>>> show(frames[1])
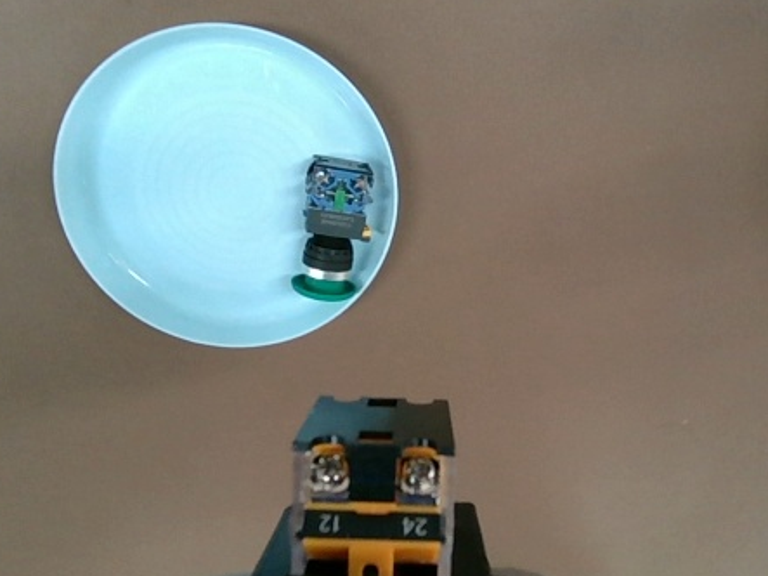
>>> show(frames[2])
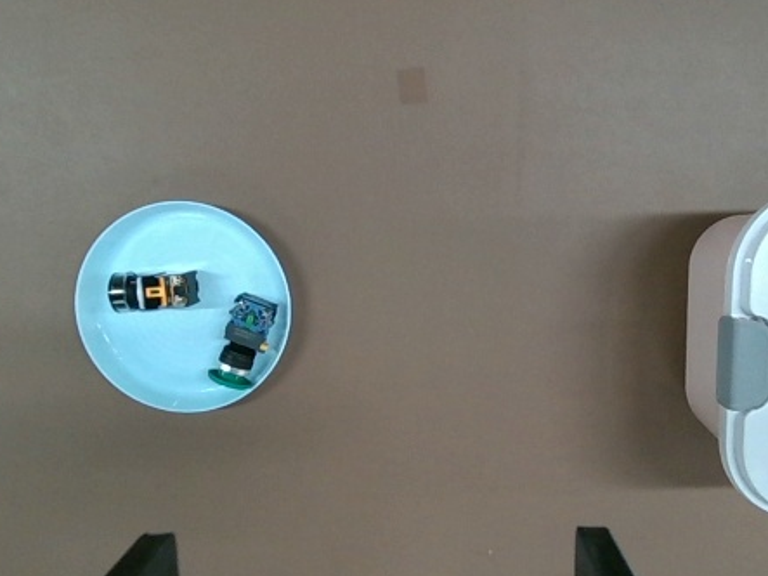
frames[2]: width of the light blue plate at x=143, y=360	18.9 centimetres
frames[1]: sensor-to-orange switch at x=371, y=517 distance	12.0 centimetres
